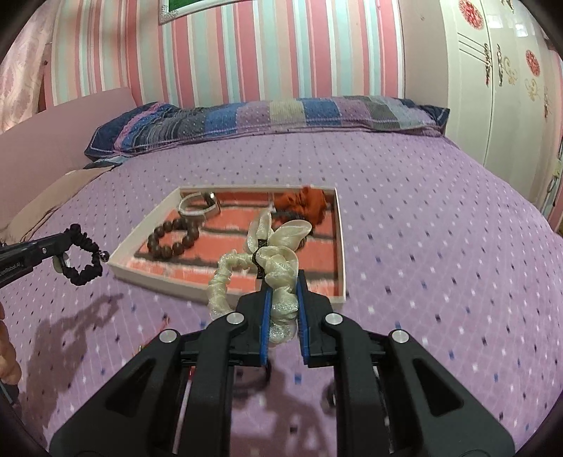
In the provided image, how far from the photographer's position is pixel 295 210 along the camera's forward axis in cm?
33.2

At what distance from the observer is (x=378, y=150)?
0.677 m

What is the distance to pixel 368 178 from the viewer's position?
1.591 feet

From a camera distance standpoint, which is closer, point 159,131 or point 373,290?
point 373,290

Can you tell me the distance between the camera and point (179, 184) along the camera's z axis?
0.545 m

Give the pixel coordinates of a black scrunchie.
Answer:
(84, 258)

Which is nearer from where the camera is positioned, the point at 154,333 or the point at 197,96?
the point at 154,333

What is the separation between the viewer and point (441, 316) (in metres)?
0.184

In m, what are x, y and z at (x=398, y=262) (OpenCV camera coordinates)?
(0.162, 0.054, 0.267)

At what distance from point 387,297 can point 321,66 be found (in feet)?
5.328

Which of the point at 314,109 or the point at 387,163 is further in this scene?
the point at 314,109

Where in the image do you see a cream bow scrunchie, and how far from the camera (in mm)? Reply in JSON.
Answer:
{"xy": [274, 246], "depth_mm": 123}

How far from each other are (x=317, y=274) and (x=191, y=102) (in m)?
1.773

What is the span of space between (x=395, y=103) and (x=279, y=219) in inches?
49.84

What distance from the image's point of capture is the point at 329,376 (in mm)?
159

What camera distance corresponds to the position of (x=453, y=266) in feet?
0.785

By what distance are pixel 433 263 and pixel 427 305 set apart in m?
0.079

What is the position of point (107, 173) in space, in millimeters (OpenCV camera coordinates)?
(-855, -252, 802)

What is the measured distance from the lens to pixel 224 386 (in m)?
0.044
